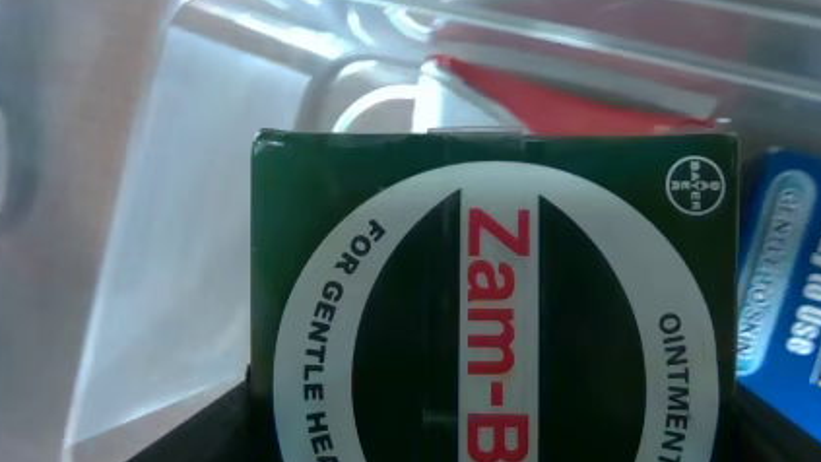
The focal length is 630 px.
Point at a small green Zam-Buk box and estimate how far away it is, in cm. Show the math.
Location: (492, 375)
Edges: (253, 339), (734, 341)
Apparent span = √((734 - 253)² + (341 - 339)²) = 481 px
Physical span ≈ 5.8 cm
Distance from the camera = focal length · physical span / apparent span = 630 · 5.8 / 481 = 7.6 cm
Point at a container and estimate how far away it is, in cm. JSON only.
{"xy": [195, 6], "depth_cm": 12.7}
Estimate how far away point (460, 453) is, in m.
0.075
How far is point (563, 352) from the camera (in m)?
0.076
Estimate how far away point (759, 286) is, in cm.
13.4
